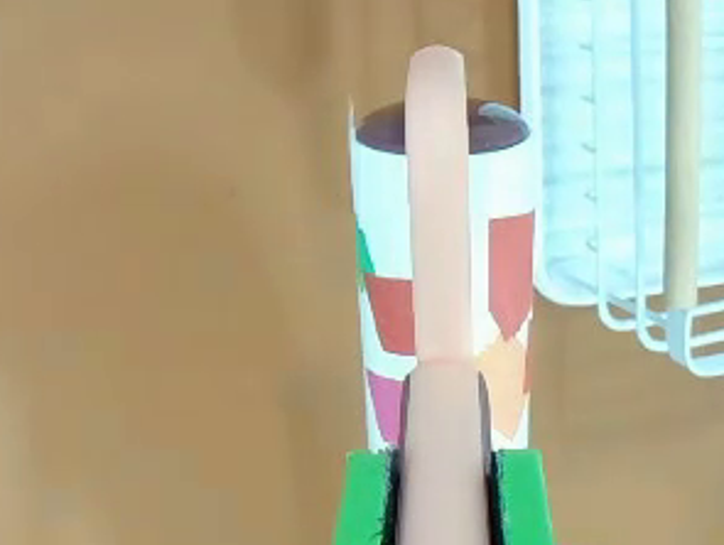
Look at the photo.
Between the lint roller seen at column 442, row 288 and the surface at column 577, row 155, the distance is 33.1 centimetres.
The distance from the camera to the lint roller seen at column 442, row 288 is 15.6 centimetres.
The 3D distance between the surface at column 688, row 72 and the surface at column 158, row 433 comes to 31.1 centimetres.
